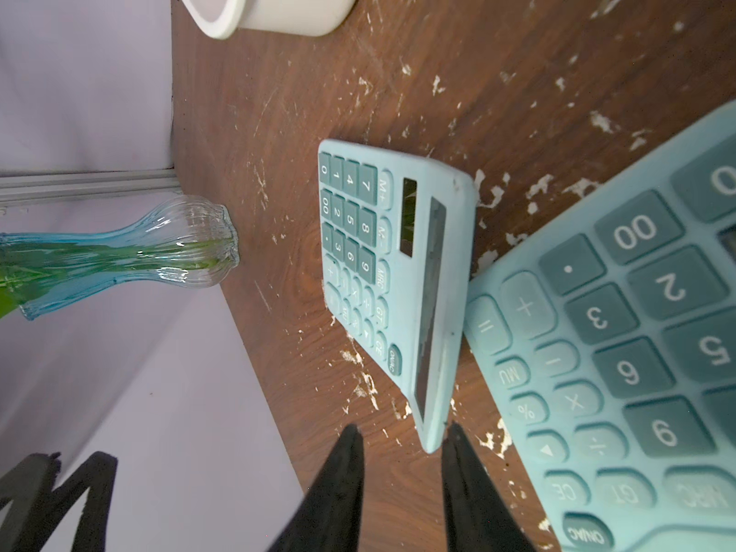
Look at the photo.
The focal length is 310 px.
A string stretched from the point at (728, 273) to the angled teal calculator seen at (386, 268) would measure 121 millimeters.
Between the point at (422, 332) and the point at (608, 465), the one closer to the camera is the point at (608, 465).
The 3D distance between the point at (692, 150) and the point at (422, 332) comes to 105 millimeters.
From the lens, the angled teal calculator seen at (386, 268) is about 159 millimeters away.
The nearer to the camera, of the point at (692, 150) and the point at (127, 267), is the point at (692, 150).
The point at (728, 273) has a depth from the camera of 68 millimeters.
